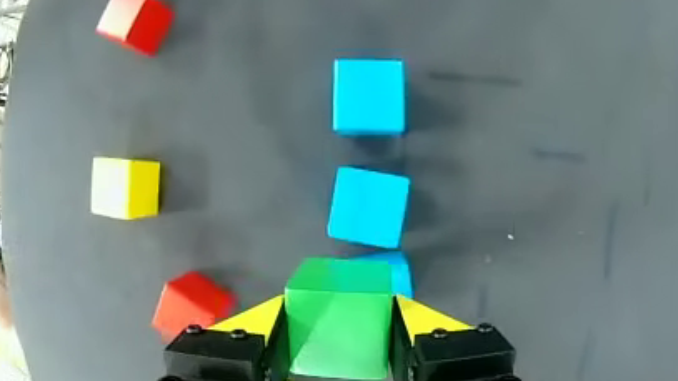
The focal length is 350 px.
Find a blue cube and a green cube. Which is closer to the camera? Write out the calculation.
Blue cube: at (368, 202), depth ≈ 14.3 cm
Green cube: at (339, 300), depth ≈ 9.1 cm
Comparison: 9.1 < 14.3
Closer to the camera: green cube
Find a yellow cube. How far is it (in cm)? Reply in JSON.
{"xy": [125, 185], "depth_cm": 15.0}
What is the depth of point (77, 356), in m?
0.187
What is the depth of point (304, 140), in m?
0.175
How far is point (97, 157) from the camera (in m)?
0.183
